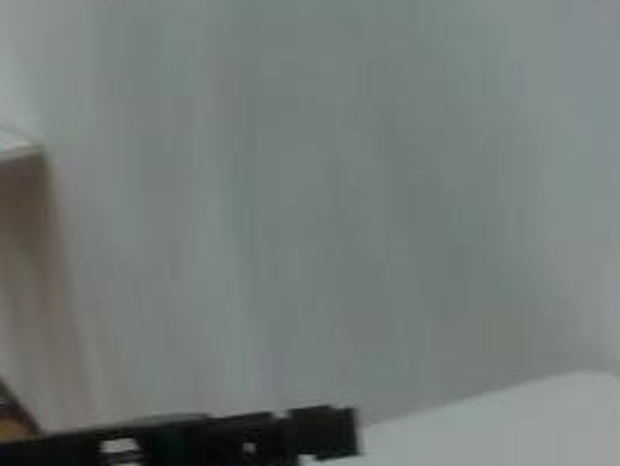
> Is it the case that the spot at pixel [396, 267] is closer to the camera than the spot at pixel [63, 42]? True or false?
true
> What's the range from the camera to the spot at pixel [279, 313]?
4.2 feet
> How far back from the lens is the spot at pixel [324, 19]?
3.5 feet
